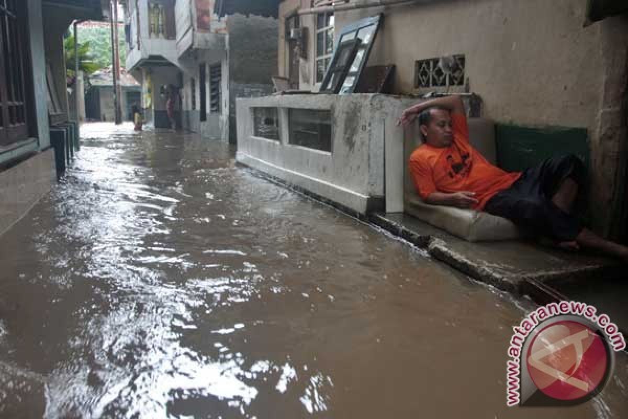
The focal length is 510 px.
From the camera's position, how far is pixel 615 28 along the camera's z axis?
358 cm

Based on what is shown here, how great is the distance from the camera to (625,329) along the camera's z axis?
2.57 meters

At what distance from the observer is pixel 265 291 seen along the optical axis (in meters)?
3.21

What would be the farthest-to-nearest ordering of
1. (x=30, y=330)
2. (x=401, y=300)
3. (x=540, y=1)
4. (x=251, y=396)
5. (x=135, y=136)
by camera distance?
1. (x=135, y=136)
2. (x=540, y=1)
3. (x=401, y=300)
4. (x=30, y=330)
5. (x=251, y=396)

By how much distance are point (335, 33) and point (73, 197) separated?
4561 mm

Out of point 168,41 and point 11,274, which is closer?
point 11,274

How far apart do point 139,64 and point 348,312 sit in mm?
23162

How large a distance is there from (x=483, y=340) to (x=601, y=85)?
230 centimetres

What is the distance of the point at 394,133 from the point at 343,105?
0.86m

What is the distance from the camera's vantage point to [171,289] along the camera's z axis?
3.20m

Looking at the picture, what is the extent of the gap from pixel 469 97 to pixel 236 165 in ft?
18.5

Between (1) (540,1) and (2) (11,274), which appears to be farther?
(1) (540,1)

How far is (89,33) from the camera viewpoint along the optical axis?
38.2 metres

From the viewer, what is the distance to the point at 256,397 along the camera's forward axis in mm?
2057

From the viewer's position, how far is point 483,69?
4.95 m

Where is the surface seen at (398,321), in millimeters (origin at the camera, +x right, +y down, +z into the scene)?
(467, 617, 2803)

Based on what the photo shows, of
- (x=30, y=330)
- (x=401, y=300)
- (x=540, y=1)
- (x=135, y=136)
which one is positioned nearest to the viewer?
(x=30, y=330)

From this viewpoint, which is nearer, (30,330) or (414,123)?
(30,330)

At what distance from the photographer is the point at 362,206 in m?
5.11

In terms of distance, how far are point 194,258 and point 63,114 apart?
8.71m

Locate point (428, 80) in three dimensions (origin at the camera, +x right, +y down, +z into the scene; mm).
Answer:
(1316, -1485, 5840)

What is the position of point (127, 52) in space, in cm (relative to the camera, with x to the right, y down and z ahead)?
(-1030, -868, 2800)

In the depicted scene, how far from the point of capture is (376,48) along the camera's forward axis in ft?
22.5
